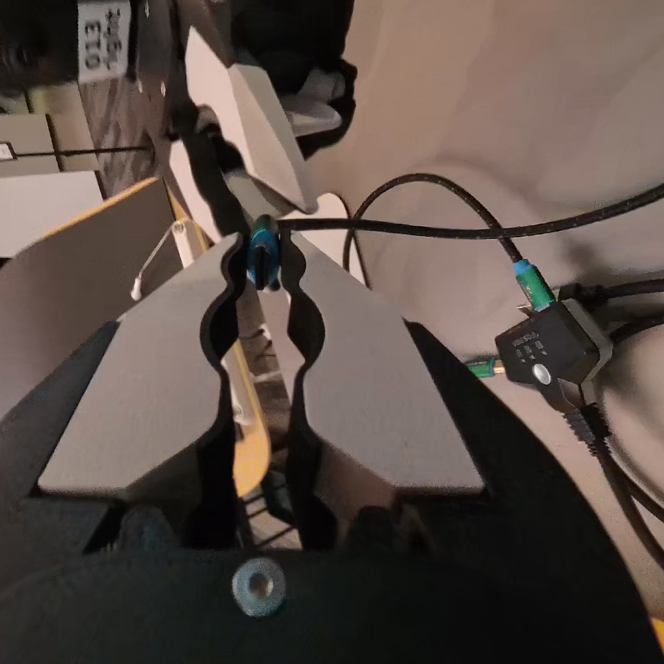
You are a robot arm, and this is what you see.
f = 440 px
Q1. dist the grey counter at (588,44) to the black switch at (550,349) in cm?
A1. 18.9 cm

Q2. Compare the surface at (183,472) with the black switch at (550,349): which one is closer to the camera?
A2. the surface at (183,472)

Q3. Order the grey counter at (588,44) and the surface at (174,406) by distance to the camera: which is closest?
A3. the surface at (174,406)

Q4. how about the surface at (176,340), is it farther than 5 cm from the camera
A4. yes

Q5. Along the camera's depth axis, how much farther is the surface at (658,609) than the surface at (386,453) in cm?
A5. 29.0 cm

